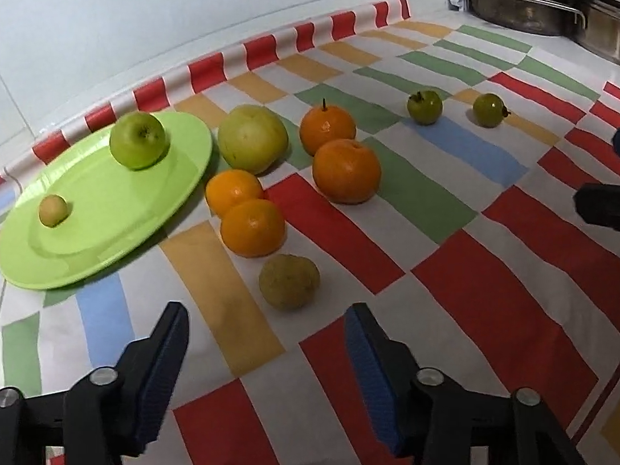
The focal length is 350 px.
To list the small yellow fruit at [290, 280] ahead of the green apple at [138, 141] when naming things across the image from one edge to the other, which edge, right or left, do you begin at?
A: right
B: left
Answer: A: right
A list of the two items meant to run from left to right was accidentally written right to left. Which item heads that mistaken list, the small yellow fruit at [290, 280] or the green apple?
A: the green apple
B: the small yellow fruit
Answer: B: the small yellow fruit
To slide the green plate at [116, 205] toward the centre of the photo, which side of it should I push, left or right?
A: left
B: right
Answer: A: left
If y grows downward from the top of the photo, does the green apple have a bigger y than the small yellow fruit at [290, 280]?
A: yes
B: no
Answer: B: no
When a scanner sweeps this picture from top to bottom, does it reach the small yellow fruit at [290, 280] earlier than the green apple?
A: no
B: yes
Answer: A: no
